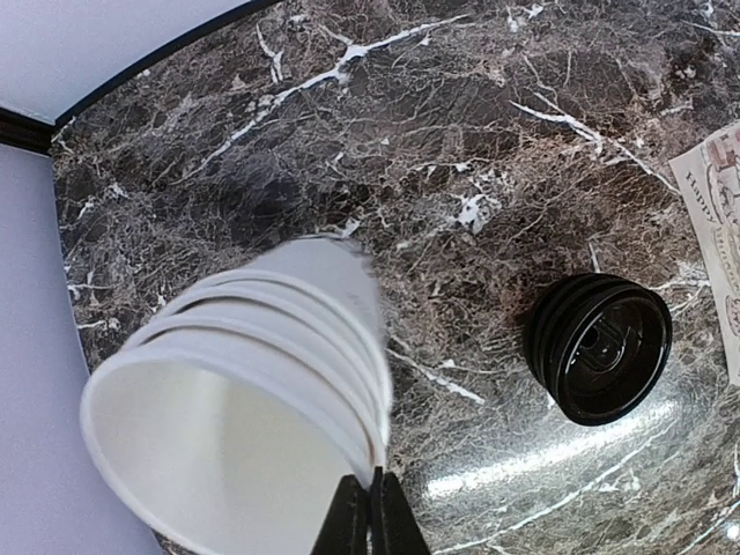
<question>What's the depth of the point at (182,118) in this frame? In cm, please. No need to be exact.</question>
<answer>Estimated at 32 cm.</answer>
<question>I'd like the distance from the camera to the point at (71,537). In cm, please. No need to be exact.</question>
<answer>Approximately 26 cm.</answer>
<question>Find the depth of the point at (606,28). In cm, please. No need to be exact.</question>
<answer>Depth: 25 cm.</answer>
